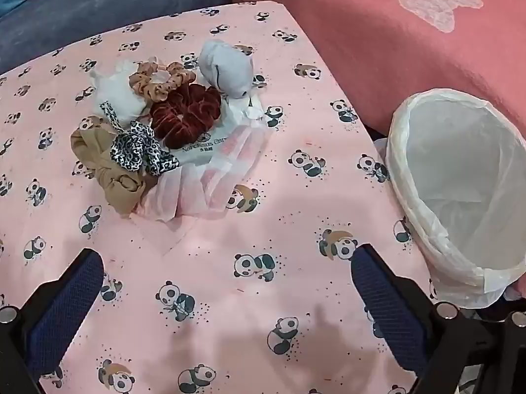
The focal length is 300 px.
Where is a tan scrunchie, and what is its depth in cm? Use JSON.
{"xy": [156, 80], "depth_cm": 31.9}
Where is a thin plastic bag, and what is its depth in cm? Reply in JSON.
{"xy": [216, 169], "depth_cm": 28.4}
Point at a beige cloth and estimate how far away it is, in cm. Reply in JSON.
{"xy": [109, 169], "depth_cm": 27.2}
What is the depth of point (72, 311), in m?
0.082
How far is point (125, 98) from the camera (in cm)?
31.4
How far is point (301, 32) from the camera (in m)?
0.424
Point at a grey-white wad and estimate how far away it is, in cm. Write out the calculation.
Pixel: (225, 68)
Opposite edges: (201, 48), (252, 88)
Span in the image = √((252 - 201)² + (88 - 48)²) = 65 px
True span ≈ 6.8 cm
Distance from the camera = focal length · true span / span in the image = 300 · 6.8 / 65 = 31.4 cm
